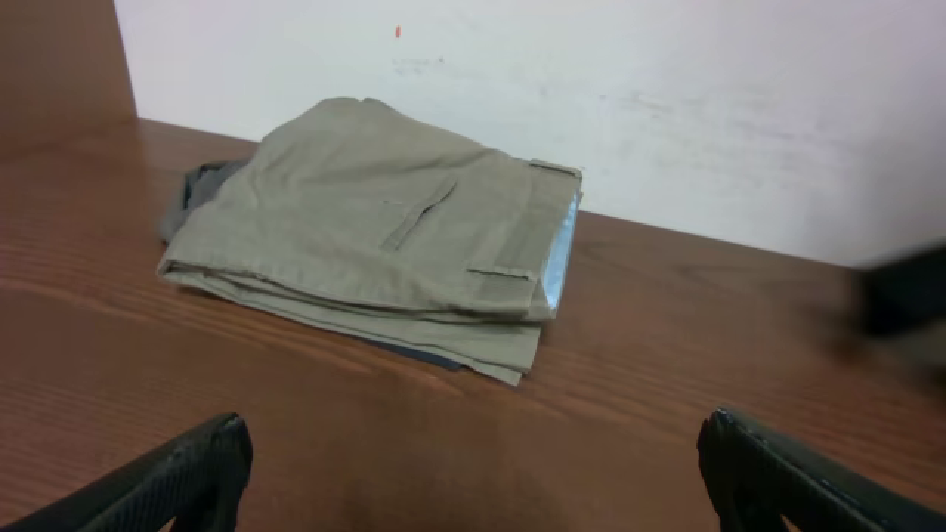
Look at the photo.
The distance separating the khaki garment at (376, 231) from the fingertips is 291 mm.
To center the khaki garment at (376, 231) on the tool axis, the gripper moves 77 mm left and 66 mm down.
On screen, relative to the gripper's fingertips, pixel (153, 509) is lower.
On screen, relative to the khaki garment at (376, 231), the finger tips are lower.
